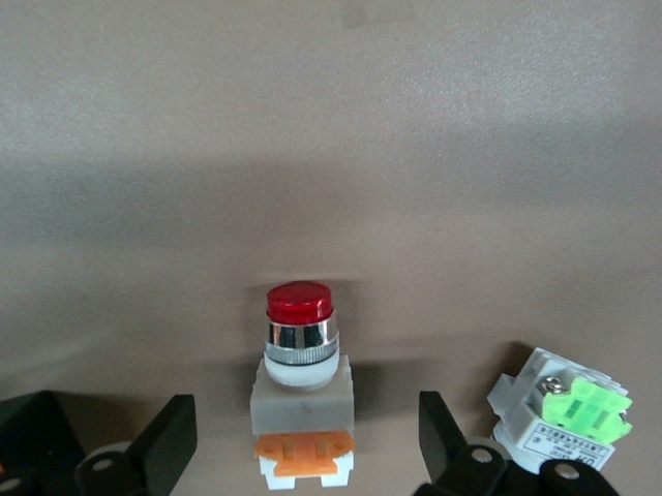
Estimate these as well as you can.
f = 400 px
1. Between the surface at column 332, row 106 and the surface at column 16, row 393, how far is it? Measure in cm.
17.2 cm.
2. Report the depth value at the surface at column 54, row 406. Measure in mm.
164 mm.
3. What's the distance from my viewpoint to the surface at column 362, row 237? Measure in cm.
15.4 cm.
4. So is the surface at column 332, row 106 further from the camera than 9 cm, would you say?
Yep.
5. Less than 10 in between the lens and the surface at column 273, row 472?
Yep.
